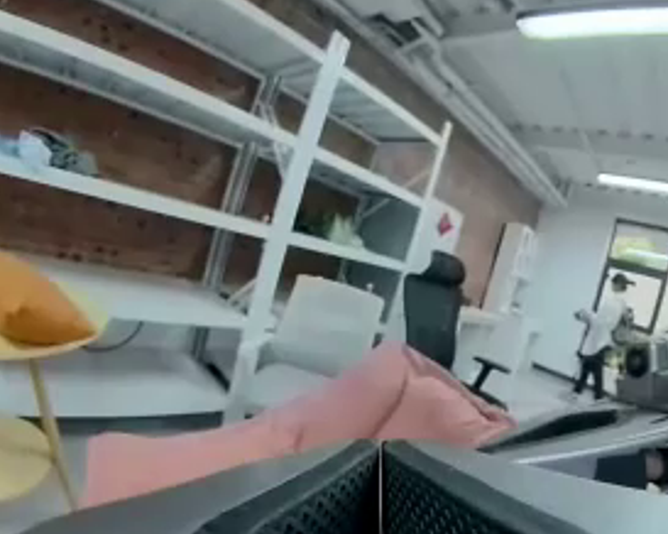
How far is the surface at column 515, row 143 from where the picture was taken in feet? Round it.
11 feet
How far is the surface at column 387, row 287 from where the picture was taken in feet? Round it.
8 feet
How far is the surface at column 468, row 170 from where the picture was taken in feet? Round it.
13 feet
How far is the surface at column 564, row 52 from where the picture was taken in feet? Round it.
8 feet
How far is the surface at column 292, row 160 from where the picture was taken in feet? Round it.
6 feet
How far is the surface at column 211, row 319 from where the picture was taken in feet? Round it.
5 feet
